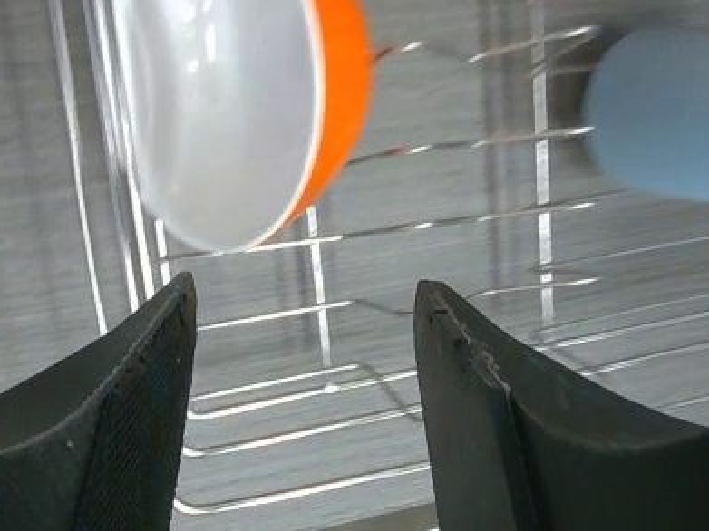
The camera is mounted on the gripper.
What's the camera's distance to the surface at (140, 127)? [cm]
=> 24.7 cm from the camera.
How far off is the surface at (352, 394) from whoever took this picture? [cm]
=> Its depth is about 35.2 cm.
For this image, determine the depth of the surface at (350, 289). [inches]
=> About 13.3 in.
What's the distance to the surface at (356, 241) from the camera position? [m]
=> Depth: 0.332 m.
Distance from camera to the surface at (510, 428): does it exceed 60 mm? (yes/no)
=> Yes
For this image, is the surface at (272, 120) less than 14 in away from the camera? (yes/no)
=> Yes
